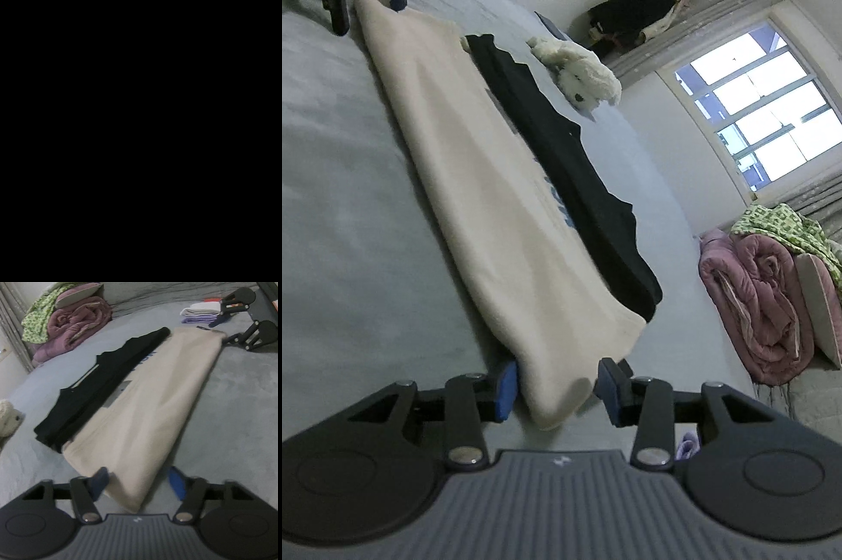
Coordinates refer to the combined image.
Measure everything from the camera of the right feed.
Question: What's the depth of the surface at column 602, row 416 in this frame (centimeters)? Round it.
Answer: 19cm.

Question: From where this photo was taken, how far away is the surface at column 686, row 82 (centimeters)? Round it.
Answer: 226cm.

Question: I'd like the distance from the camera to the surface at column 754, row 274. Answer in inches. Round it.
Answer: 34in.

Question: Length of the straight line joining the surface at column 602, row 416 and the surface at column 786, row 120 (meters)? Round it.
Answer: 3.02m.

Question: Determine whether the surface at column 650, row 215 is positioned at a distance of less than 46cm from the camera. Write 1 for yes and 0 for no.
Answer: 0

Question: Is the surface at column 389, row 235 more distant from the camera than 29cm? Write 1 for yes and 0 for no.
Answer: 0

